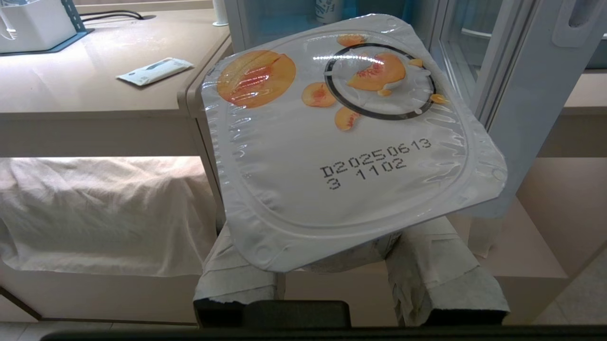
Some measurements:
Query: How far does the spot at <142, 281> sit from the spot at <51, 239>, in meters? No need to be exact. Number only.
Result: 0.30
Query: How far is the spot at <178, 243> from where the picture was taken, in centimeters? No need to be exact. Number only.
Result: 83
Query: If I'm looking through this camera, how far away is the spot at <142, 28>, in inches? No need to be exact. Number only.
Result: 35
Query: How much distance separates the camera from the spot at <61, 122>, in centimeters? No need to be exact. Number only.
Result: 53
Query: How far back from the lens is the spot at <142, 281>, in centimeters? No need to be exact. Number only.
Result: 88
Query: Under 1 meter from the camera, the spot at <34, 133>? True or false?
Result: true
